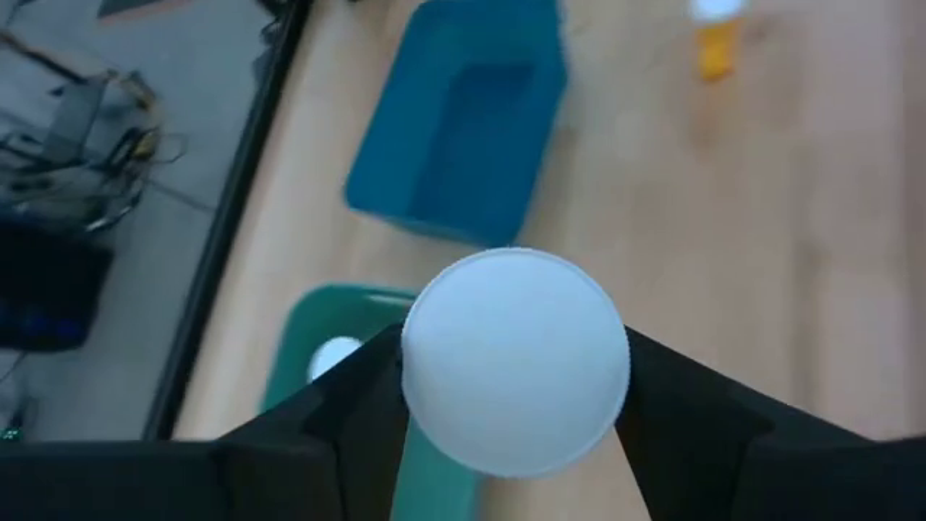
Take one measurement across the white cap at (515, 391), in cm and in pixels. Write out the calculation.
Actual size: about 4.4 cm
Edge pixels: (515, 249), (515, 476)
Size in the image = 476 - 249 = 227 px
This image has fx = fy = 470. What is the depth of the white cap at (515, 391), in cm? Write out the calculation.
Distance from the camera = focal length * actual size / size in the image = 470 * 4.4 / 227 = 9.1 cm
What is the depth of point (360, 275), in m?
0.400
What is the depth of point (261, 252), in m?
0.462
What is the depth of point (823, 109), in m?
0.287
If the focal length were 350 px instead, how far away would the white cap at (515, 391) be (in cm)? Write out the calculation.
Distance from the camera = focal length * actual size / size in the image = 350 * 4.4 / 227 = 6.8 cm
